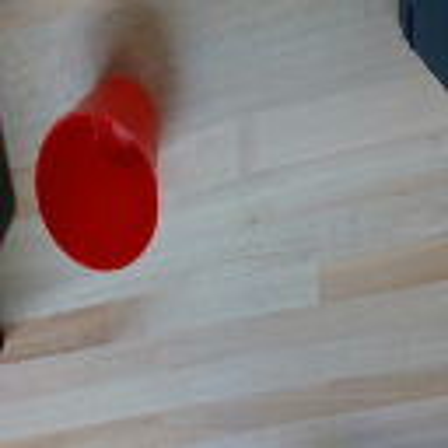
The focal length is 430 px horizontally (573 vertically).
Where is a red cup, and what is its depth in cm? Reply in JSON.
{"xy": [96, 190], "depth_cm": 32.3}
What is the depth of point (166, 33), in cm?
31.4
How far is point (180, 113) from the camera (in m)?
0.334
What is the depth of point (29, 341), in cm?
41.6
